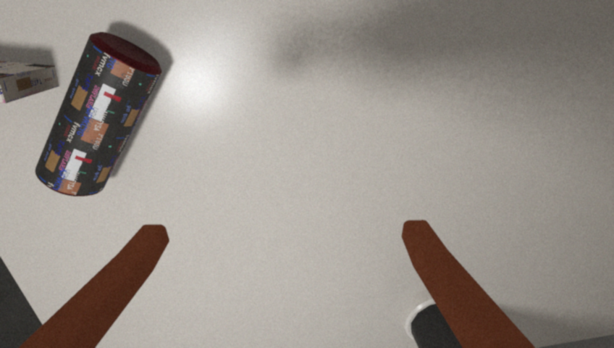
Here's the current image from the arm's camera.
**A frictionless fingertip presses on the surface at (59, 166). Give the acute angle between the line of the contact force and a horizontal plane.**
~81 deg

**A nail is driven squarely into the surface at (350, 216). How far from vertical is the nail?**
~0 deg

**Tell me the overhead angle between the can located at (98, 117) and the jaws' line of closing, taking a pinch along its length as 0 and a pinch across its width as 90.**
~54 deg

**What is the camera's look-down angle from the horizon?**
~64 deg

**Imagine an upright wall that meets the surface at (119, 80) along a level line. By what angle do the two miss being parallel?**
~72 deg

